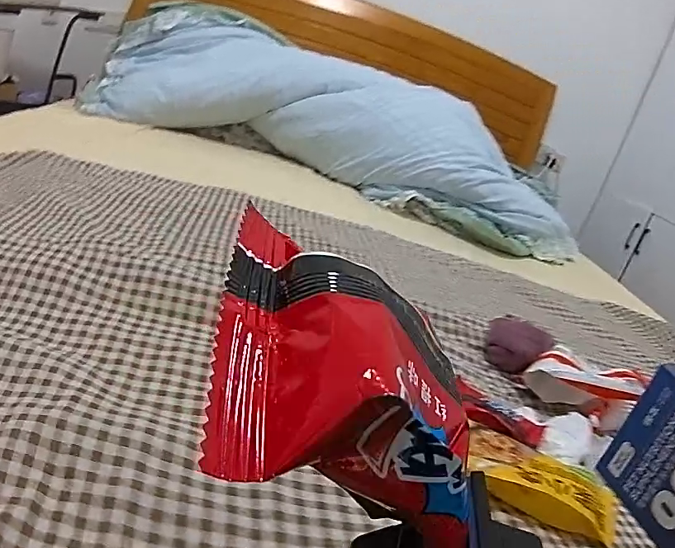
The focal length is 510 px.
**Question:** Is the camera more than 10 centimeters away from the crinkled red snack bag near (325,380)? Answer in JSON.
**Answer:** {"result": false}

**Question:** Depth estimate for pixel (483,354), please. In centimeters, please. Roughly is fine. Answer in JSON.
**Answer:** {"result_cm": 54}

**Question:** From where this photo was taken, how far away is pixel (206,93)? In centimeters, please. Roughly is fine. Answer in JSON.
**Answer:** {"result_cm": 130}

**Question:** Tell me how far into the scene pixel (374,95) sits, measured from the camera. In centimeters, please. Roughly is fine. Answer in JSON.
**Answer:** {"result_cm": 126}

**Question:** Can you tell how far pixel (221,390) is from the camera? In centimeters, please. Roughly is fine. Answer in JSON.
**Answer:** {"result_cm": 8}

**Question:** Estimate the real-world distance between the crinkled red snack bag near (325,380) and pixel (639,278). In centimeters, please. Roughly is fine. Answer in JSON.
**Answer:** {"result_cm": 203}

